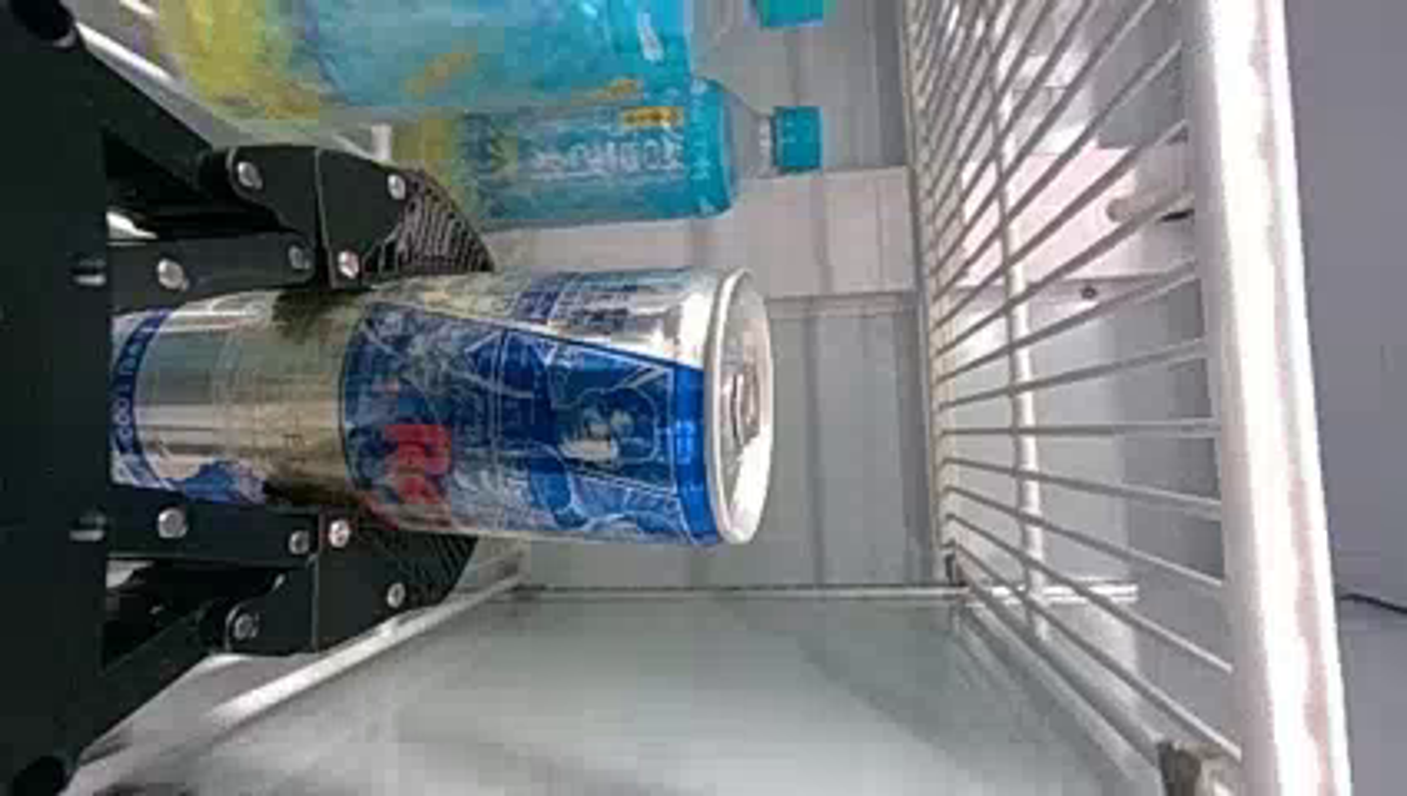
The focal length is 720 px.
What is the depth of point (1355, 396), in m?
0.363
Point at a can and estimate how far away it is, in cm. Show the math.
Position in the image: (489, 406)
Endpoints: (443, 280), (443, 532)
Size in the image = 532 - 280 = 252 px
True size ≈ 5.0 cm
Depth = focal length · true size / size in the image = 720 · 5.0 / 252 = 14.3 cm
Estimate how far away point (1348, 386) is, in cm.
36.7
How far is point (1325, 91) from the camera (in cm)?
37.0
